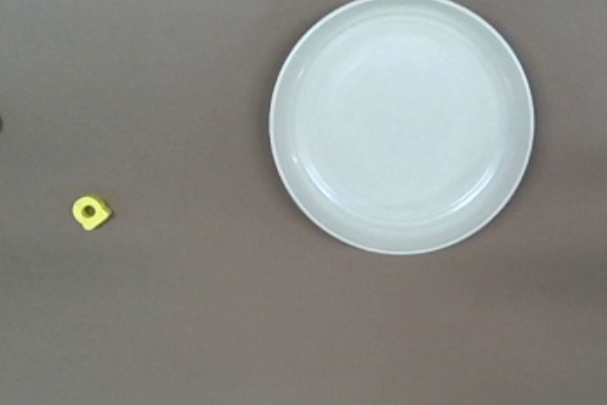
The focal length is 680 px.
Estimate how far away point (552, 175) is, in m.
0.54
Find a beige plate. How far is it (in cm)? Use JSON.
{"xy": [403, 123], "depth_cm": 52.4}
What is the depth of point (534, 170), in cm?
54.0
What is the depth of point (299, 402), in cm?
59.9
